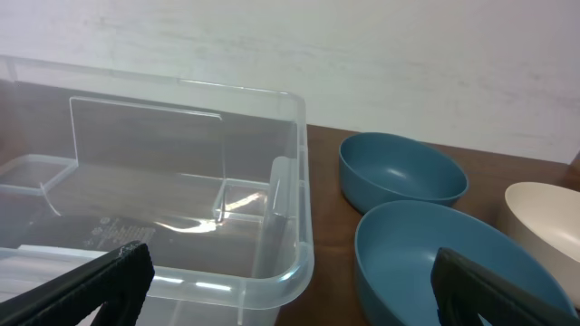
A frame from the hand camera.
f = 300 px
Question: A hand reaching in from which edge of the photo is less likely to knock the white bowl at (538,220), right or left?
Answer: left

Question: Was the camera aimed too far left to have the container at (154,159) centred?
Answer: no

